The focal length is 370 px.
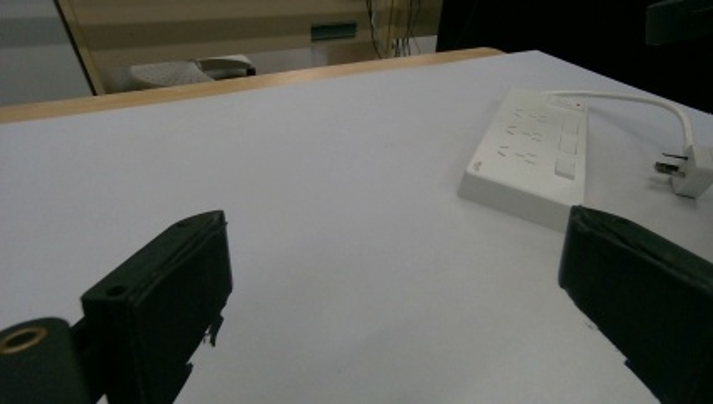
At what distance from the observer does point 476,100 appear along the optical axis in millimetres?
448

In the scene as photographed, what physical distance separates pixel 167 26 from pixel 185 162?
1198 millimetres

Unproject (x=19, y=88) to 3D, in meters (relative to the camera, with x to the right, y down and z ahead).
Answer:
(-1.015, -0.343, 1.091)

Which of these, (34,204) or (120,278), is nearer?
(120,278)

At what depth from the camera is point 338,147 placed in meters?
0.34

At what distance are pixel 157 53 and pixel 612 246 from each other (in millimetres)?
1502

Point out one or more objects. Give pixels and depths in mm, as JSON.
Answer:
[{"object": "white plug", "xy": [691, 167], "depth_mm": 296}, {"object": "white power strip", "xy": [530, 155], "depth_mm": 303}]

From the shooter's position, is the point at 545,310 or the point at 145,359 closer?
the point at 145,359

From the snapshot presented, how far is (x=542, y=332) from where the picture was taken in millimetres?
201

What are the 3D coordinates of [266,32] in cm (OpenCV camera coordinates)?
(-35.2, -66.0, 141.8)

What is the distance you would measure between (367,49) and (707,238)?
158.6 centimetres

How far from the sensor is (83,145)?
315 mm

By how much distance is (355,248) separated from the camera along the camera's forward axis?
0.24 metres

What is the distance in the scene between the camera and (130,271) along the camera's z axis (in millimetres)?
66

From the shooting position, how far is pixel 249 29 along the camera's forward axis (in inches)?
54.27

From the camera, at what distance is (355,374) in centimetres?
17.7

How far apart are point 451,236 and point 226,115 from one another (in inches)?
10.27

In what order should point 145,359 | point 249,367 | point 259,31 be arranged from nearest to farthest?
1. point 145,359
2. point 249,367
3. point 259,31
